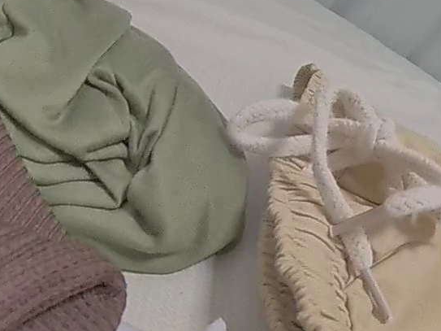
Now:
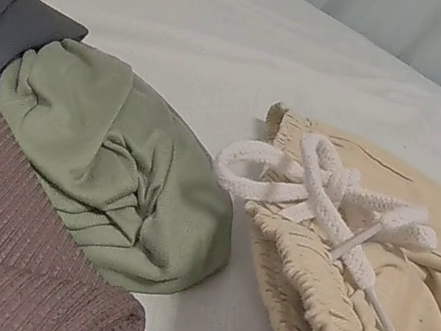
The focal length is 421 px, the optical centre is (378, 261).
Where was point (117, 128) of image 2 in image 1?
[106, 64]
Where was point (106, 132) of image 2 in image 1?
[92, 67]
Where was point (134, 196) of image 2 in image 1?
[123, 145]
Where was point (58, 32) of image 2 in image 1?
out of view
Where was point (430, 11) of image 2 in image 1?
[440, 11]
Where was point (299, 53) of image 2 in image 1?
[310, 40]
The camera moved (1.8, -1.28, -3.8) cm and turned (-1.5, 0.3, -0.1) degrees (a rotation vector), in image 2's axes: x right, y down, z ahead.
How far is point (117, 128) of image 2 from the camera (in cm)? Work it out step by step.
Match in image 1: (106, 64)
Lens distortion: too large to triangulate
Depth by eye ≈ 15.0 cm
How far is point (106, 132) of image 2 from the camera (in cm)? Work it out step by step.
Match in image 1: (92, 67)
Lens distortion: too large to triangulate
Depth by eye ≈ 14.6 cm
